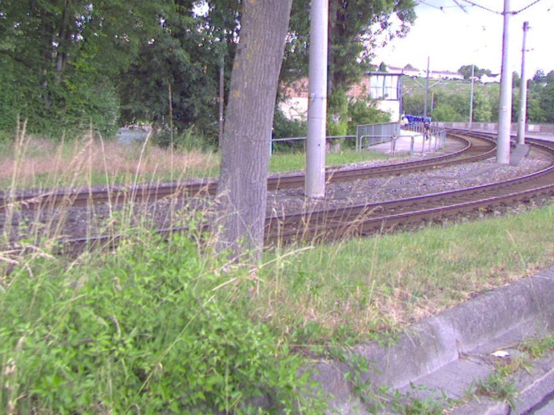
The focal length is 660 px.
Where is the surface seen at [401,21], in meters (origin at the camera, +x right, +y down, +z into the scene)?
(5.93, -8.63, 31.65)

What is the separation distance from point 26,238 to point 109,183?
6.44m

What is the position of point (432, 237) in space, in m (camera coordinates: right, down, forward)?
(1.61, 0.29, 7.18)

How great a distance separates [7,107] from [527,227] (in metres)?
14.7

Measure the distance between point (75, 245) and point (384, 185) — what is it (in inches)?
379

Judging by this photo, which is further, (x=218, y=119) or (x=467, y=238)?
(x=218, y=119)

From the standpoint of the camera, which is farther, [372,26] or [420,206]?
[372,26]

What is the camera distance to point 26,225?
8523 millimetres

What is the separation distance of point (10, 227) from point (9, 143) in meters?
9.80

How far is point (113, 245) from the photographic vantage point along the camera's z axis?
8279 mm

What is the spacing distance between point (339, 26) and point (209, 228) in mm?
23213

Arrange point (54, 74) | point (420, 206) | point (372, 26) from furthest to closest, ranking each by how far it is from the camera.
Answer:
point (372, 26) → point (54, 74) → point (420, 206)

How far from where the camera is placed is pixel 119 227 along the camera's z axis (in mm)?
9099

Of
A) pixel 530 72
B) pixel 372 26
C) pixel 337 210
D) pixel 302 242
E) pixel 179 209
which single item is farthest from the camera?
pixel 530 72

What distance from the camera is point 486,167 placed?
21513mm

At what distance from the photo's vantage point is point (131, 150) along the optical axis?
17.1m

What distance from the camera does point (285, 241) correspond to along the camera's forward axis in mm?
8229

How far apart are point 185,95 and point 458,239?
1025 inches

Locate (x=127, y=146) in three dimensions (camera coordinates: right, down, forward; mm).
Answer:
(-4075, -1588, 17382)

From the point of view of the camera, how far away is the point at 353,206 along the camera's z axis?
12048 mm

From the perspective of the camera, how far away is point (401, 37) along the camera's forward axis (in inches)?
1253

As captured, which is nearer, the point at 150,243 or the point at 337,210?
the point at 150,243

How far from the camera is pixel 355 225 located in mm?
9501
